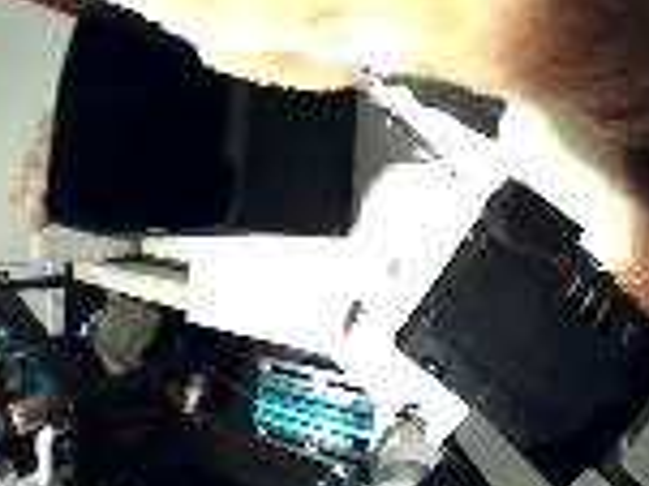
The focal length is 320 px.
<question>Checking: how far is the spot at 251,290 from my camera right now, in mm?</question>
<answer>Approx. 518mm</answer>
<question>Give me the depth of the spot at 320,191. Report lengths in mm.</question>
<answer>Approx. 351mm</answer>
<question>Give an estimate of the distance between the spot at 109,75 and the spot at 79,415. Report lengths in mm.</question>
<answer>Approx. 784mm</answer>
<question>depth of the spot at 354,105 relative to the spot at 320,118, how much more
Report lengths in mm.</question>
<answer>Approx. 122mm</answer>
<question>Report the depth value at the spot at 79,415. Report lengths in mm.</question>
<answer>Approx. 602mm</answer>
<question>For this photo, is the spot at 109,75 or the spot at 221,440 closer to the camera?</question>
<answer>The spot at 109,75</answer>
